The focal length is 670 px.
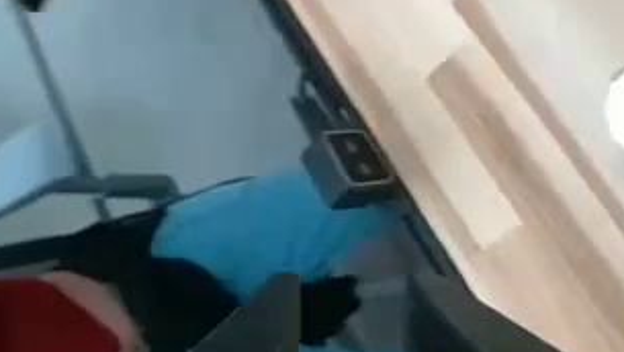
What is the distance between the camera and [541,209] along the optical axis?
0.39 metres

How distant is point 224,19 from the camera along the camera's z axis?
1611 millimetres

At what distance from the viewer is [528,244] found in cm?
39.4

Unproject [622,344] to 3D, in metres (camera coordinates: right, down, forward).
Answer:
(0.167, 0.091, 0.361)

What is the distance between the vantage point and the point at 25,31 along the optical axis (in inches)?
90.41

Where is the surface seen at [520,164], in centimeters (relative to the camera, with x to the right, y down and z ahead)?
(12.2, -0.6, 39.5)

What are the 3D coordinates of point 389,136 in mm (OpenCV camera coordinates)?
(52, -27, 457)

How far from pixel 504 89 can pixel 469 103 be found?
0.079 feet

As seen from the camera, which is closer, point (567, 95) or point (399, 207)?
point (567, 95)

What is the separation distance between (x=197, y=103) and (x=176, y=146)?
13.8cm

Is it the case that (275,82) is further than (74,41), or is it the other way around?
(74,41)

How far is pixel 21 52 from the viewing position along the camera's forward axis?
2.33m

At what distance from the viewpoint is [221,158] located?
5.356 ft

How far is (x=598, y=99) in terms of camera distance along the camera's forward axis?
14.35 inches

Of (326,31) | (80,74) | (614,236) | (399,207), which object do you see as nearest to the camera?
(614,236)

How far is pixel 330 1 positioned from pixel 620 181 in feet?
0.78

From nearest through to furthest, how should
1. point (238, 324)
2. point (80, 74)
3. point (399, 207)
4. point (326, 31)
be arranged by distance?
point (238, 324), point (399, 207), point (326, 31), point (80, 74)

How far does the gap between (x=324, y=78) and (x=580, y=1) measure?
186mm

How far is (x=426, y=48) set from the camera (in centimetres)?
43.4

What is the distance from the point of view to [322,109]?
456 mm

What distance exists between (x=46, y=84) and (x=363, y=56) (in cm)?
199.7

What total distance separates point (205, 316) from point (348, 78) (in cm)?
33.2
